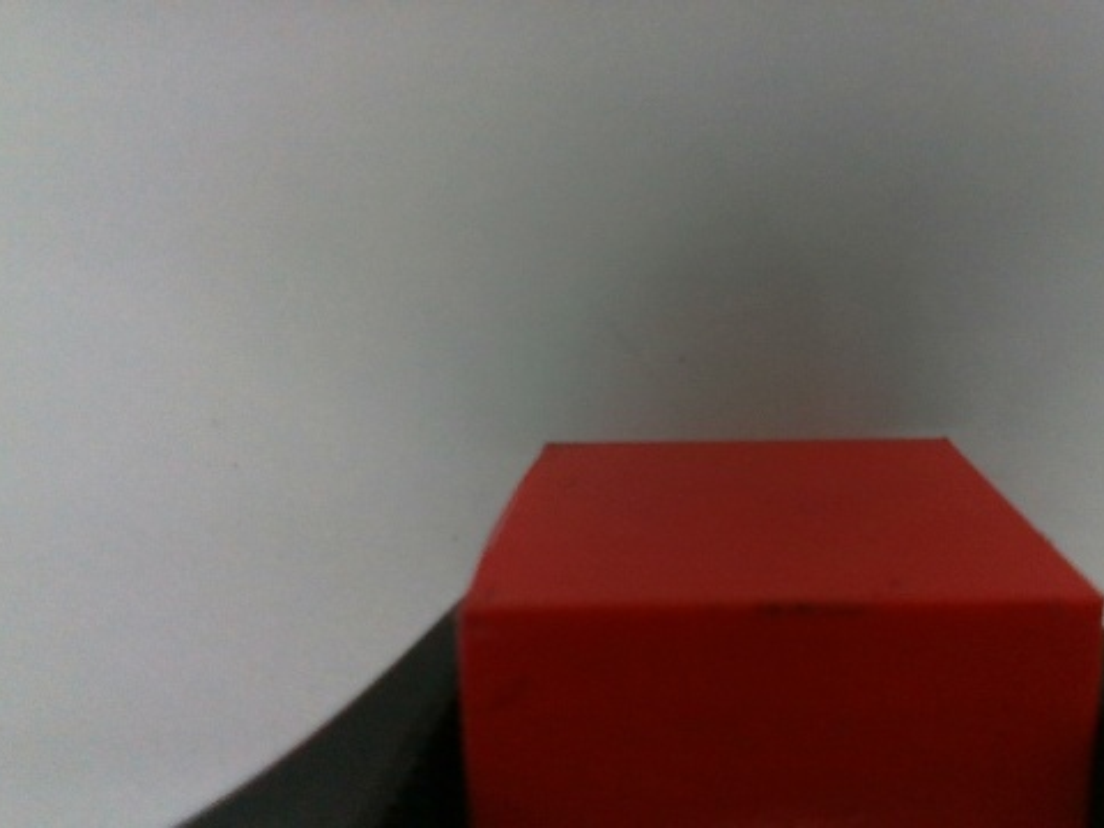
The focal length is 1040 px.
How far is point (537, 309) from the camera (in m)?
0.137
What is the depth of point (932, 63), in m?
0.136
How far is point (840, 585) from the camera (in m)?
0.085
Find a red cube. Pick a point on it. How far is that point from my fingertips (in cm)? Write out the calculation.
Where the fingertips would meet: pixel (764, 699), depth: about 11.9 cm
Red cube: pixel (783, 656), depth: about 8.2 cm
Ahead = object depth - fingertip depth = 8.2 - 11.9 = -3.7 cm
Right of the fingertips: about -0.1 cm
Down from the fingertips: about -1.3 cm
Total distance = sqrt(ahead^2 + right^2 + down^2) = sqrt((-3.7)^2 + (-0.1)^2 + (-1.3)^2) = 3.9 cm
